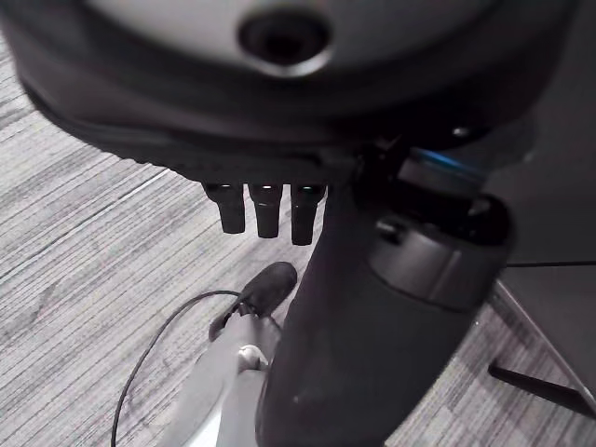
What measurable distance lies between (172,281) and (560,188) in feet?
1.787

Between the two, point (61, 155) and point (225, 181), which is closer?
point (225, 181)

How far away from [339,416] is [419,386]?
5.0 cm

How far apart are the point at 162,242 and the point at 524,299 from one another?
1.866ft

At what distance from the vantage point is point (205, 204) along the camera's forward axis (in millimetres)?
550

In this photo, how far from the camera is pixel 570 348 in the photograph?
1.126 feet

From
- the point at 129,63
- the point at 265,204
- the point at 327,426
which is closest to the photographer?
the point at 129,63

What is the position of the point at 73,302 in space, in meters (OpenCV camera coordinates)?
(-0.381, 0.117, 0.477)

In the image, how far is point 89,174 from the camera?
51.4 centimetres

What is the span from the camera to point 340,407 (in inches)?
4.15

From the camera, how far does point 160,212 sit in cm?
53.0

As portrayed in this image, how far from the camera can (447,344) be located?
0.204ft

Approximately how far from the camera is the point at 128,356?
48.2 centimetres

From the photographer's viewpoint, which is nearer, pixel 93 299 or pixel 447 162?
pixel 447 162

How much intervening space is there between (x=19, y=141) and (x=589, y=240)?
2.669 ft

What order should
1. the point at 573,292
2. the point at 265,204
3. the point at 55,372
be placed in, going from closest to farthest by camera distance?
the point at 265,204, the point at 573,292, the point at 55,372

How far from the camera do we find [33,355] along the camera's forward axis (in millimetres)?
452

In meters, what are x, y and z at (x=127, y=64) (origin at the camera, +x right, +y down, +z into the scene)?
(-0.026, -0.026, 0.042)

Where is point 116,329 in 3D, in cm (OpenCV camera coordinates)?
(-31.1, 16.6, 48.4)

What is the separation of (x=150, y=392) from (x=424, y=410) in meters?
0.542

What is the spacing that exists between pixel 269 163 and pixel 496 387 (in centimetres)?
83.1

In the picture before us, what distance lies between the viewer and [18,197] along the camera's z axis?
487mm
